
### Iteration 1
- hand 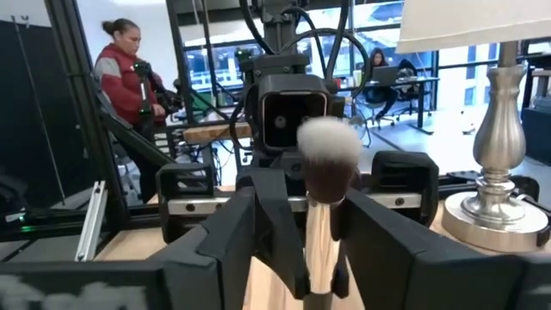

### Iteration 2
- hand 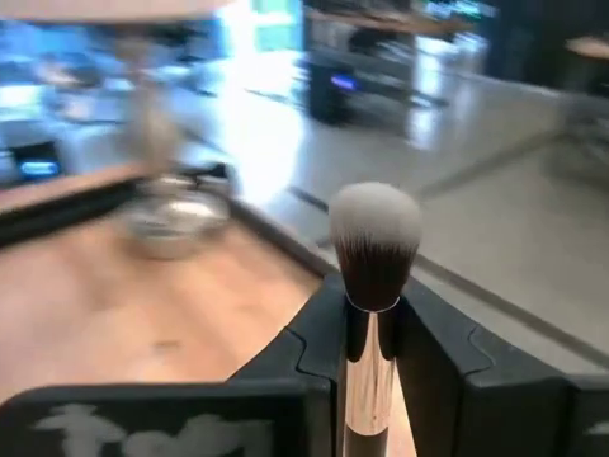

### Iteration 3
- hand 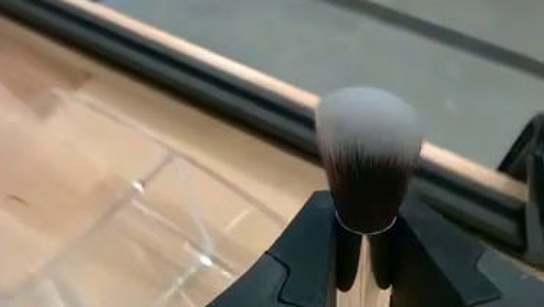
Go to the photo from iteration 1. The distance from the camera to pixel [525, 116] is 110 inches.
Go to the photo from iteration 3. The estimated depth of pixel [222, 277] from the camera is 9 inches.
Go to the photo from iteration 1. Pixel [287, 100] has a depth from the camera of 7 inches.
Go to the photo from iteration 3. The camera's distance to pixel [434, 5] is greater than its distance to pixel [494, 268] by 59 inches.
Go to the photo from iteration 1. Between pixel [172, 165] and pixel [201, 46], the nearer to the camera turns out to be pixel [172, 165].
